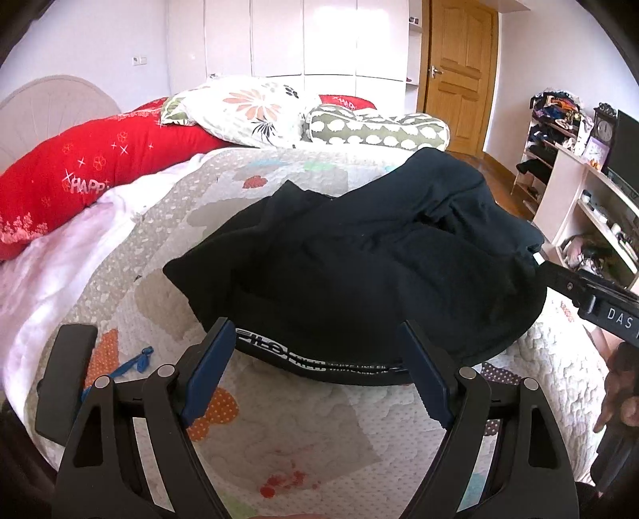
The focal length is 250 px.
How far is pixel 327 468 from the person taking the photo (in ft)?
0.420

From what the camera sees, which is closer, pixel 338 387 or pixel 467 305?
pixel 338 387

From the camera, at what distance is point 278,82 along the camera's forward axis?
69.5 centimetres

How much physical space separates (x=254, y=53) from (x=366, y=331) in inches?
87.80

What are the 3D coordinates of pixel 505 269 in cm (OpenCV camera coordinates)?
(22.2, 1.0, 22.8)

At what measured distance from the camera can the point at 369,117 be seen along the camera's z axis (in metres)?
0.617

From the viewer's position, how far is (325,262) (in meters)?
0.264

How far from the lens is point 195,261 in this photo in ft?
0.612

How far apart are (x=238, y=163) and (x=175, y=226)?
0.255m

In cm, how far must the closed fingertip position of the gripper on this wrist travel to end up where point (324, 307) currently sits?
9.4

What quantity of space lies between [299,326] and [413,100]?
110.65 inches

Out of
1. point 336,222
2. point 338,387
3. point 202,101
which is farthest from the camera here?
point 202,101

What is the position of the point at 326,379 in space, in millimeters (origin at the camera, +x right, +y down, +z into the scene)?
(7, 88, 168)

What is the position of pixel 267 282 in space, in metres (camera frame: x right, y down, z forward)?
(-0.049, 0.022, 0.243)

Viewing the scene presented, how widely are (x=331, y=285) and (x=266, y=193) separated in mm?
246

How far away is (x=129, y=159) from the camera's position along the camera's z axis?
18.38 inches

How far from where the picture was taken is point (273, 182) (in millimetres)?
440

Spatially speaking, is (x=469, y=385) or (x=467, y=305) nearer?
(x=469, y=385)

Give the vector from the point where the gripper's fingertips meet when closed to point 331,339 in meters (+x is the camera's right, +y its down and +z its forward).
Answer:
(0.012, 0.031, 0.069)

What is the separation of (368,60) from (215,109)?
1.680 metres

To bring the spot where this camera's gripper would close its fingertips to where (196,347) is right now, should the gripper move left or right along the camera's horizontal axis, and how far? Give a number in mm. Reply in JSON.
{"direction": "left", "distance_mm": 47}

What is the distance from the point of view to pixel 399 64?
57.60 inches

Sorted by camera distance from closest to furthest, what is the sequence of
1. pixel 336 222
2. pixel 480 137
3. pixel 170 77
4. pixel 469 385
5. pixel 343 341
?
pixel 469 385 → pixel 343 341 → pixel 336 222 → pixel 170 77 → pixel 480 137

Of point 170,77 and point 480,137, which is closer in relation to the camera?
point 170,77

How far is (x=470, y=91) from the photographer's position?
189.0 cm

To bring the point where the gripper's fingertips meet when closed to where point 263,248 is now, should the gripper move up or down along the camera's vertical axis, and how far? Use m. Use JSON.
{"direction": "up", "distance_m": 0.048}

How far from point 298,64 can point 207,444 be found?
221.7 centimetres
